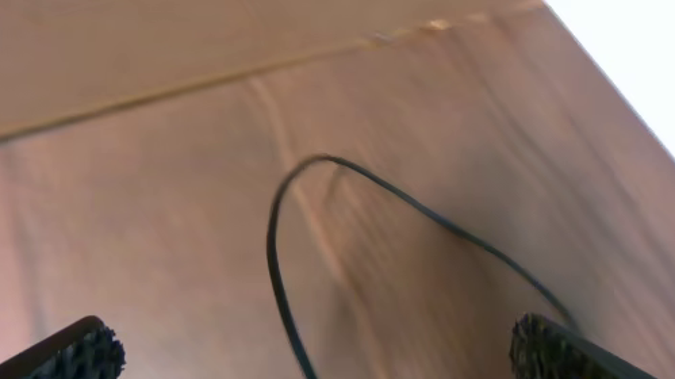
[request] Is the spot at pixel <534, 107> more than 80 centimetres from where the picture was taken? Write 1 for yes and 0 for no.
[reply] 0
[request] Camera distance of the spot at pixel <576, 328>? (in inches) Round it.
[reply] 13 inches.
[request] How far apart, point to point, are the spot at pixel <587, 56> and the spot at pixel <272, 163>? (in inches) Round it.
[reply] 14 inches.
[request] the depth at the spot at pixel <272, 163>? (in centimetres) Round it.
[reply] 34 centimetres.
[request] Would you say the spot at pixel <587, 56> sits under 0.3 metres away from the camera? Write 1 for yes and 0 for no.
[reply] 0
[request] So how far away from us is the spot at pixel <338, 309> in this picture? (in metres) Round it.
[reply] 0.31 metres.
